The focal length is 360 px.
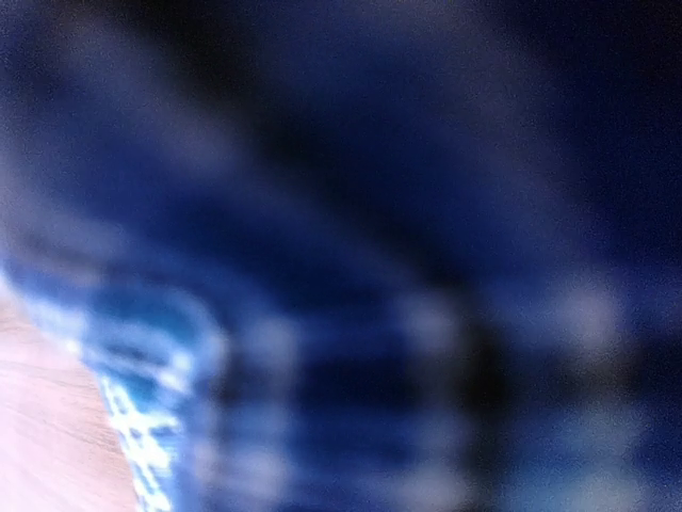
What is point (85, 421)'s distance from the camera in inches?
5.62

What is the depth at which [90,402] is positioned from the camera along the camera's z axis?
5.65 inches

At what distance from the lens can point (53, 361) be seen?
0.522 ft

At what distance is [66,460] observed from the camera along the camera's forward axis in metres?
0.146

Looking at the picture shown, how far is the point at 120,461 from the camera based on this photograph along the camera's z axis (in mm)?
131
